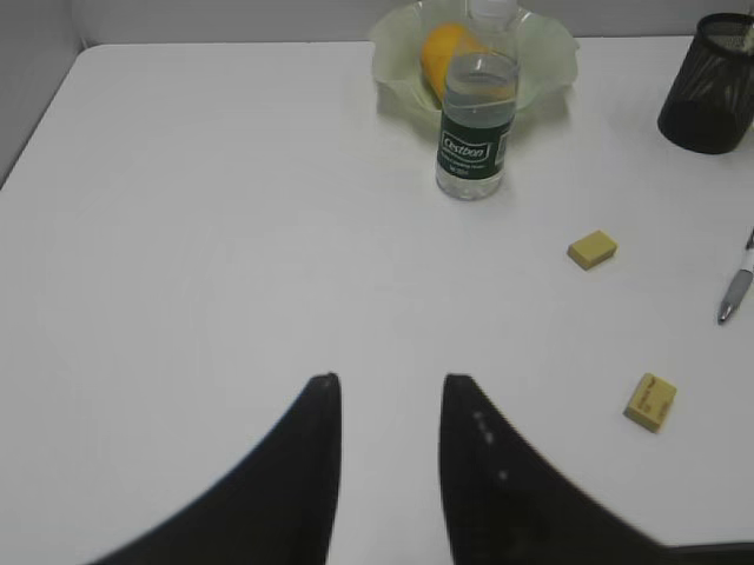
To open up the sideways distance to the yellow eraser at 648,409, should the arm shift left or right as seen by the wrist camera?
=> left
Tap the bottle at 483,70 on its side nearest the yellow eraser. Does it scoot left or right as the camera sees it?
=> left
